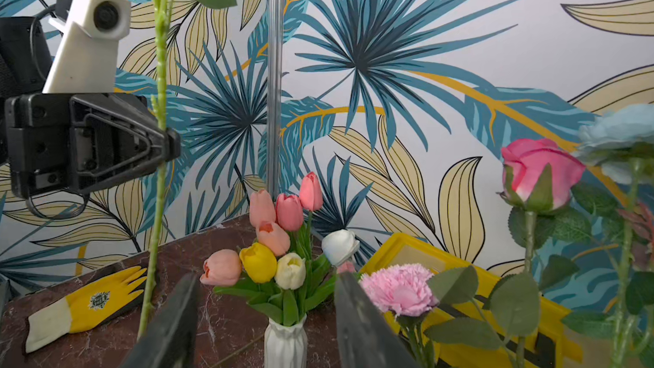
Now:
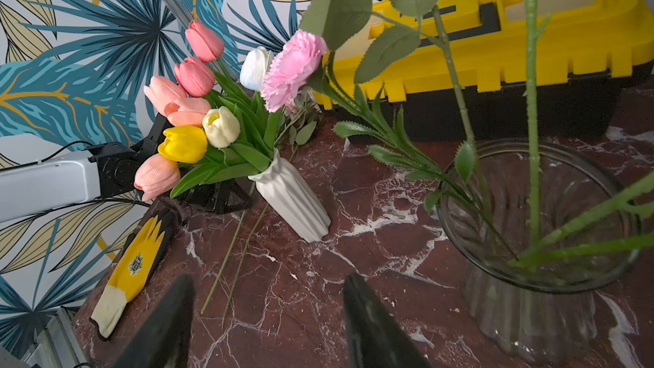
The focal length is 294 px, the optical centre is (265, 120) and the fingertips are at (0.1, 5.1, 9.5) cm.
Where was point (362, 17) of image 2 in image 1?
[464, 300]
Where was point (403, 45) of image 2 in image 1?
[480, 338]
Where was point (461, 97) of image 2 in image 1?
out of view
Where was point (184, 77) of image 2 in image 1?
[286, 208]
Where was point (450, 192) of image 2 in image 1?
out of view
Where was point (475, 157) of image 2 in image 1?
out of view
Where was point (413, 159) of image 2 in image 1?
out of view
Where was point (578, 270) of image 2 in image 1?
out of view
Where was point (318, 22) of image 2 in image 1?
[439, 288]
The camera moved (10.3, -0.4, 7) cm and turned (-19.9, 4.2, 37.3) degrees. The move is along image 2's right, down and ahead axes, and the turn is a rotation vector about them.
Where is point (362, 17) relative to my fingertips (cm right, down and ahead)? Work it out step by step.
Match in image 1: (464, 300)
Lens distortion: small
Corrected for the turn = (464, 300) rotated by (19.9, -4.2, -37.3) degrees = (454, 54)
Disparity in x = 454 - 362 = 92 px
Pixels from centre = 454 - 265 = 189 px
Depth = (focal length · move right - pixels from centre · move ahead) / disparity = (294 · 10.3 - 189 · 7) / 92 = (3028.2 - 1323) / 92 = 1705.2 / 92 = 18.5 cm
Right of the camera ≈ 6.1 cm
Down from the camera ≈ -6.0 cm
From the fingertips = (right, down, depth) - fingertips = (6.1, -6.0, 18.5) - (0.1, 5.1, 9.5) = (6.0, -11.1, 9.0) cm
If I closed now, would that point be between the fingertips? no
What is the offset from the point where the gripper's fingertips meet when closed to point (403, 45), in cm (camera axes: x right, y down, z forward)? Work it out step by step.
Match in image 1: (480, 338)
Lens distortion: small
Corrected for the turn = (480, 338) rotated by (19.9, -4.2, -37.3) degrees = (477, 73)
Disparity in x = 477 - 403 = 74 px
Pixels from centre = 477 - 265 = 212 px
Depth = (focal length · move right - pixels from centre · move ahead) / disparity = (294 · 10.3 - 212 · 7) / 74 = (3028.2 - 1484) / 74 = 1544.2 / 74 = 20.9 cm
Right of the camera ≈ 9.8 cm
Down from the camera ≈ -5.0 cm
From the fingertips = (right, down, depth) - fingertips = (9.8, -5.0, 20.9) - (0.1, 5.1, 9.5) = (9.7, -10.1, 11.4) cm
If I closed now, would that point be between the fingertips? no
